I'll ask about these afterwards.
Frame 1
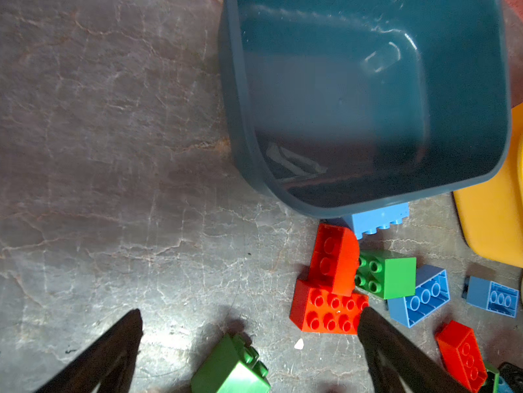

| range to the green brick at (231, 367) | 5.5 inches |
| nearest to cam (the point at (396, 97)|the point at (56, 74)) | The point at (56, 74) |
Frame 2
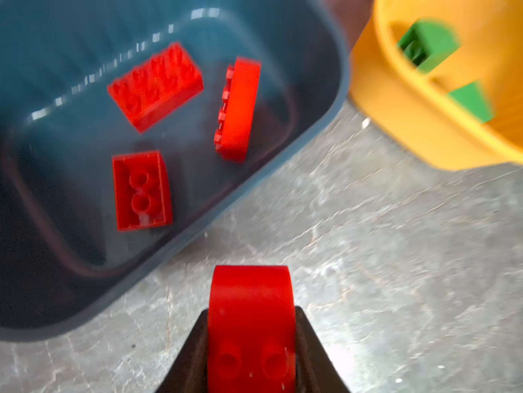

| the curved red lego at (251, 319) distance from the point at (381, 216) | 6.5 inches |
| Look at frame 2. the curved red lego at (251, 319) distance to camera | 2.9 inches |
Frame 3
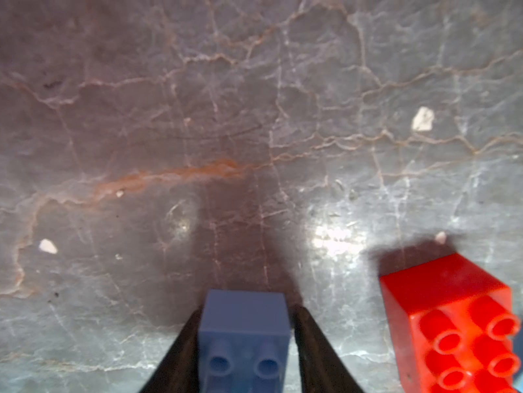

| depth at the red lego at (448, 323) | 2.9 inches |
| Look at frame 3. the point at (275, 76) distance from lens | 2.7 inches |
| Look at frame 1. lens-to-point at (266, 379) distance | 5.9 inches |
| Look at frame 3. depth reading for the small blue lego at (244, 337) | 2.8 inches |
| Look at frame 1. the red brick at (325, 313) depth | 7.2 inches |
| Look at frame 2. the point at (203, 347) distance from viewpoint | 2.9 inches |
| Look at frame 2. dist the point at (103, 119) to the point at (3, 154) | 2.8 inches |
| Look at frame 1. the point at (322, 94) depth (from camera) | 7.8 inches |
